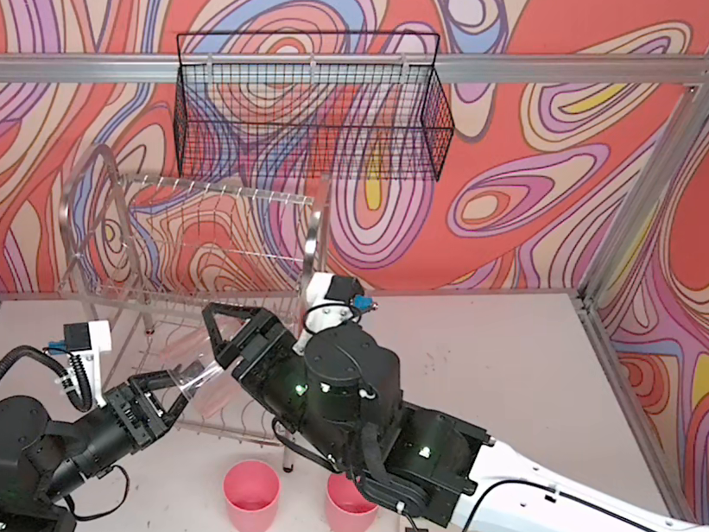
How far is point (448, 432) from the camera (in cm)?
50.9
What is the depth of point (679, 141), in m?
1.012
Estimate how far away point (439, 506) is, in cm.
49.3
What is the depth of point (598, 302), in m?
1.283
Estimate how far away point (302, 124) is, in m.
1.021
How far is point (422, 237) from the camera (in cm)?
119.0
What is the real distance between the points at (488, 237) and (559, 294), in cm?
23.1
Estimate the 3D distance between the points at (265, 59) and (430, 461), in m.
0.677
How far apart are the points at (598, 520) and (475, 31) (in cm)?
75.5
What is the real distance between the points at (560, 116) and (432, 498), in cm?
81.1
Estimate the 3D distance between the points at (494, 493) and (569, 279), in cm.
99.0
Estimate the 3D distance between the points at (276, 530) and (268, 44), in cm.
71.2
